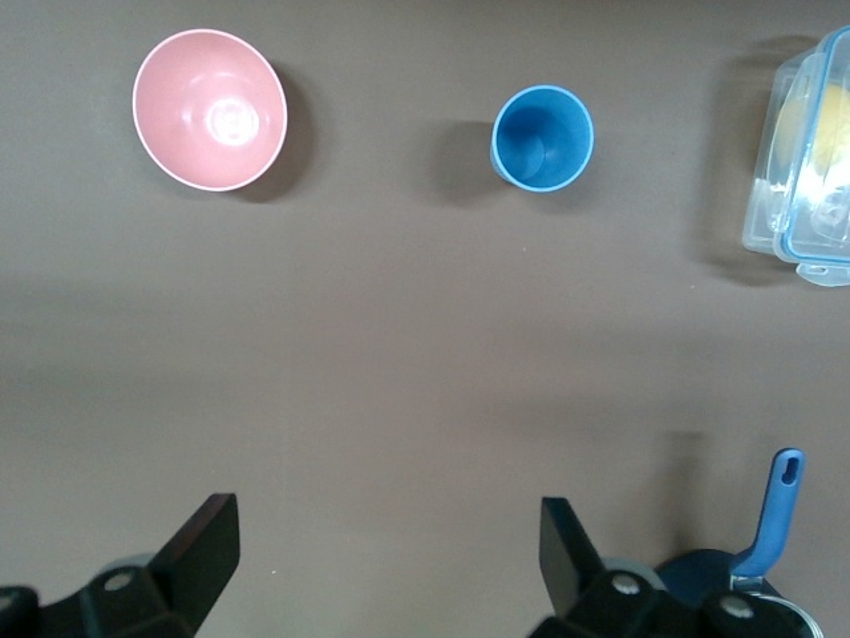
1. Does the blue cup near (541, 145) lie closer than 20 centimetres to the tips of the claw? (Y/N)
N.
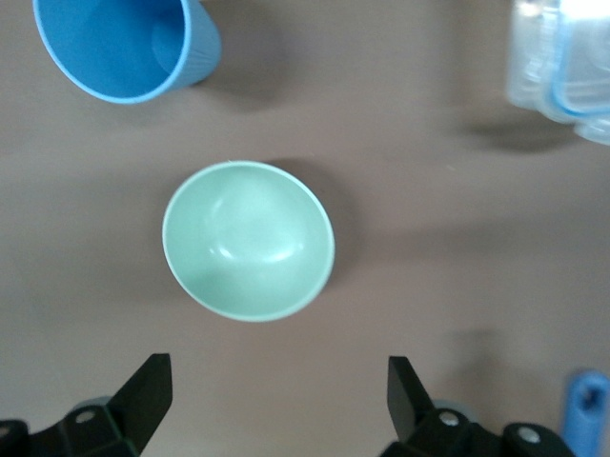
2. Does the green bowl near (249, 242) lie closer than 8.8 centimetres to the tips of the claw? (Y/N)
N.
